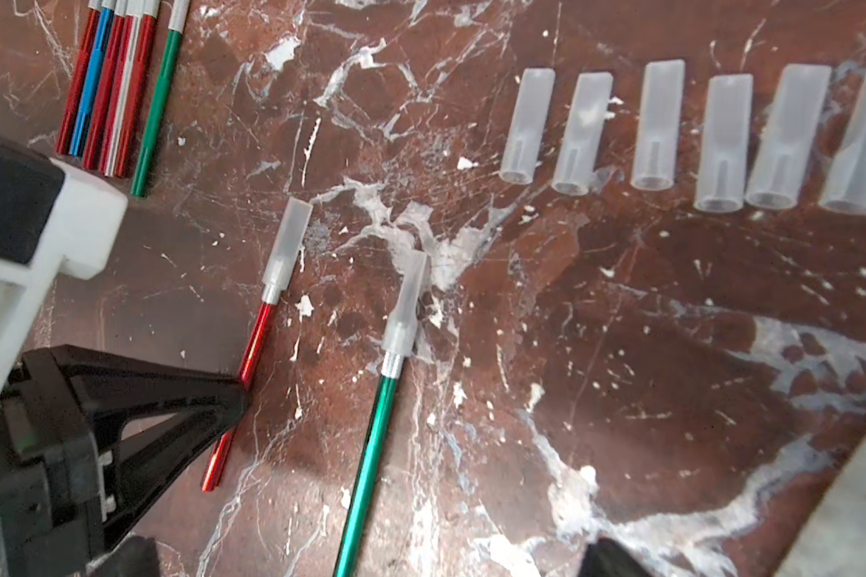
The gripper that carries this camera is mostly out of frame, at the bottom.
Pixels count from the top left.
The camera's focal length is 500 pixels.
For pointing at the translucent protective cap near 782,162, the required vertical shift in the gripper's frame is up.
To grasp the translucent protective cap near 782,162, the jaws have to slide right.
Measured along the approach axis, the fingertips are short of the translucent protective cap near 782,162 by 8 centimetres.
